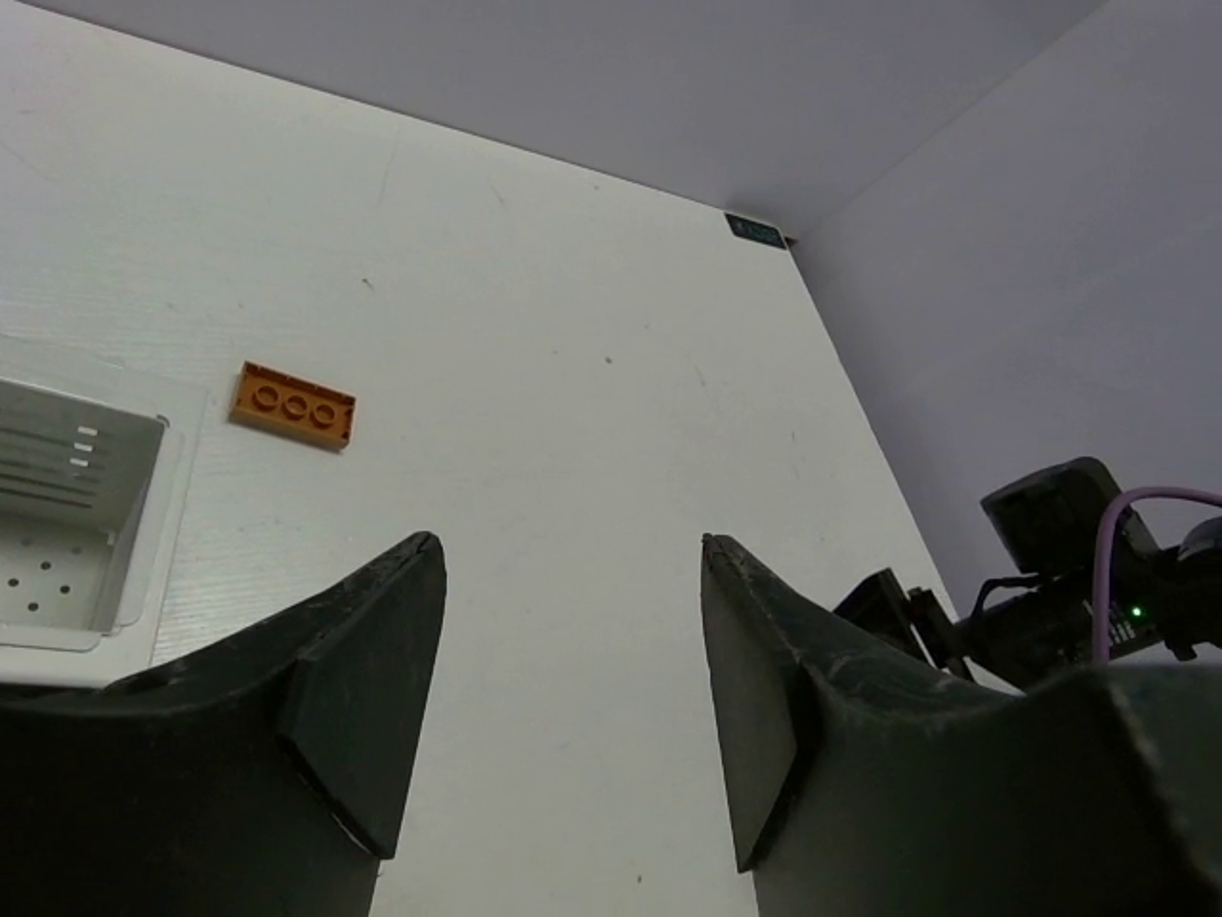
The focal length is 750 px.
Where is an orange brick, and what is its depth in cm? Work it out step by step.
Position in the image: (277, 402)
Edge pixels: (236, 389), (352, 423)
Size in pixels = sqrt((352 - 236)**2 + (423 - 389)**2) = 121 px
Real size ~ 6.4 cm
Distance = focal length * real size / size in pixels = 750 * 6.4 / 121 = 39.7 cm
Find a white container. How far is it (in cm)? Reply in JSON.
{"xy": [100, 434], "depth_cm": 25.8}
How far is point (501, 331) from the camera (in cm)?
55.9
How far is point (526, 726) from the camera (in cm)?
43.6
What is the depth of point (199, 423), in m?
0.26
